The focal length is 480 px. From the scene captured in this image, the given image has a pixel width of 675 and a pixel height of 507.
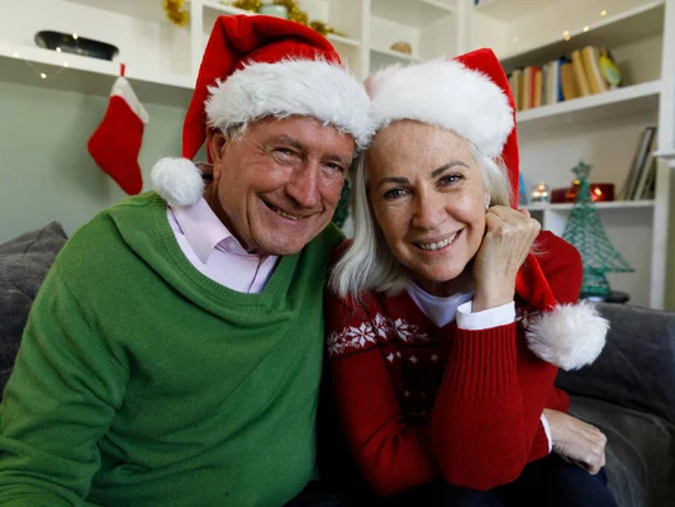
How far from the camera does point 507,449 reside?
867mm

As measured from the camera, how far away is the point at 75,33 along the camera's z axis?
7.72 ft

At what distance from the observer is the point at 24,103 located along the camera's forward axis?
2307mm

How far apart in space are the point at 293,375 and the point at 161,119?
7.15ft

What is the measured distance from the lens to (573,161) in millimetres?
2943

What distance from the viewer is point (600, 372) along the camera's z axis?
1.62m

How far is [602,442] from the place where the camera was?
3.41ft

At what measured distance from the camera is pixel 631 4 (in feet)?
8.55

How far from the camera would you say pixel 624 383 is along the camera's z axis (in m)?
1.57

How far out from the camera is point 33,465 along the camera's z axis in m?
0.73

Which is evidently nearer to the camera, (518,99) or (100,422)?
(100,422)

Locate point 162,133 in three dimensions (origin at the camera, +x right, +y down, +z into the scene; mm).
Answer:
(-982, -673, 2713)

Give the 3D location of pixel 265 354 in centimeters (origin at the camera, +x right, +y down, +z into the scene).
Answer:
(-14, 19, 92)

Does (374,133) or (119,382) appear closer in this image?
(119,382)

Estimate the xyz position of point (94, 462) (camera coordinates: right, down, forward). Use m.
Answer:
(-0.41, 0.35, 0.82)

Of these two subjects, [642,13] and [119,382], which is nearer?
[119,382]

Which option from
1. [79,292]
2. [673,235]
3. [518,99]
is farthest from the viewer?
[518,99]

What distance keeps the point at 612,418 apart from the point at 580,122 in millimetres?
1978

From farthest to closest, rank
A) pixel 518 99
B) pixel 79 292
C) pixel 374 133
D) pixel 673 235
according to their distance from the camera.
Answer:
pixel 518 99
pixel 673 235
pixel 374 133
pixel 79 292

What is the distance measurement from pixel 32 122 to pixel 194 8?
0.96 meters

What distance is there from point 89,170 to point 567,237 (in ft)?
7.99

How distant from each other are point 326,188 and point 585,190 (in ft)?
6.18

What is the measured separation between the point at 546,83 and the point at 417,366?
2.36 metres
